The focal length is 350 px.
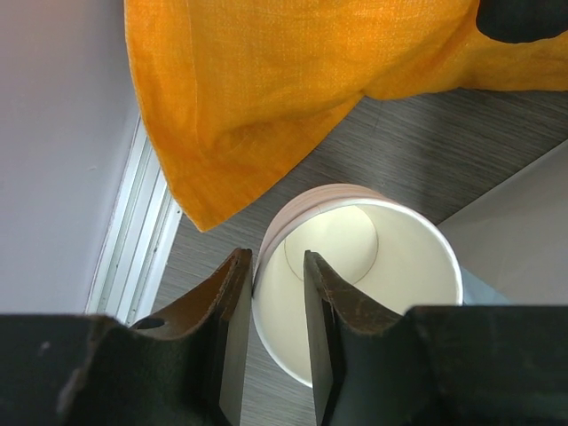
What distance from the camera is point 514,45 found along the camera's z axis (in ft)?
0.571

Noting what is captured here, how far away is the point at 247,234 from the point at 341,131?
112 millimetres

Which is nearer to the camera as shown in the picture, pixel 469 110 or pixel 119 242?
pixel 469 110

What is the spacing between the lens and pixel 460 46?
0.173 metres

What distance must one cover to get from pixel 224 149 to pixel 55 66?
0.113 meters

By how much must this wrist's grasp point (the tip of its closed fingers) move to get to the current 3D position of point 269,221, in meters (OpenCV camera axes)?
(-0.009, -0.013, 0.136)

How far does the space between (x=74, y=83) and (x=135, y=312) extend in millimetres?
206

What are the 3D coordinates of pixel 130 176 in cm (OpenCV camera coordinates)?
(-14.0, -3.5, 31.6)

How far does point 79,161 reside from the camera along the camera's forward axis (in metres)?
0.255

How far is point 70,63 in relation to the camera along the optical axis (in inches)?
8.20

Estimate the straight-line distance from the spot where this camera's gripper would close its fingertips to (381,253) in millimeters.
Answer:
79

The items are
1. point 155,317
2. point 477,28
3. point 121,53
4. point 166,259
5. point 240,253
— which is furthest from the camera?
point 166,259

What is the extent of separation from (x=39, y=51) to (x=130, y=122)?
120 mm

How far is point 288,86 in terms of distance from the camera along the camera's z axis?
19.4 centimetres

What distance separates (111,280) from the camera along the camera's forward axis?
0.337 metres

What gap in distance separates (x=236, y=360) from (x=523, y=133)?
28.2 centimetres

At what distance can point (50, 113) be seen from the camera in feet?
0.681

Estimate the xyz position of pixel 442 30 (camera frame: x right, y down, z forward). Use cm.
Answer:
(7.8, -9.1, 17.0)

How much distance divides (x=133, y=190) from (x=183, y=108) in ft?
0.384

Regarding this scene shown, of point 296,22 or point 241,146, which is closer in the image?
point 296,22

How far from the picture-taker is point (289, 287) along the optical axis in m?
0.203

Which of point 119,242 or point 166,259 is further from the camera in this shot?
point 119,242

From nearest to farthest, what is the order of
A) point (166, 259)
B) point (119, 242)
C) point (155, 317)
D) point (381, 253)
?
point (155, 317)
point (381, 253)
point (166, 259)
point (119, 242)

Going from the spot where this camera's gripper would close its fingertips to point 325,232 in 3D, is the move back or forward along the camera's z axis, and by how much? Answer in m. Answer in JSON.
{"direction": "forward", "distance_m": 0.061}

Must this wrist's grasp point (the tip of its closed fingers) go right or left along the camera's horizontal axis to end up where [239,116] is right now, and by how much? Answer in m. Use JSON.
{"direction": "left", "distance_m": 0.025}

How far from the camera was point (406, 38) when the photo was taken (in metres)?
0.171

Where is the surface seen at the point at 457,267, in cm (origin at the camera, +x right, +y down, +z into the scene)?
(7.0, 2.1, 14.1)
